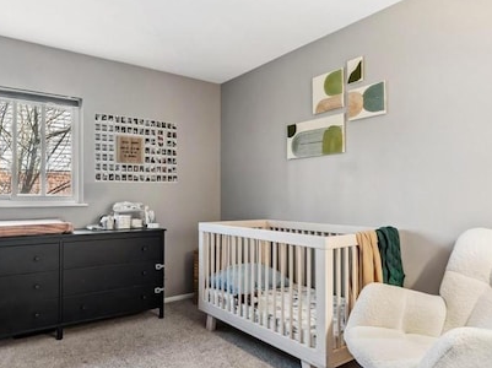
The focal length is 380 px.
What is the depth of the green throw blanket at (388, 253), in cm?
229.9
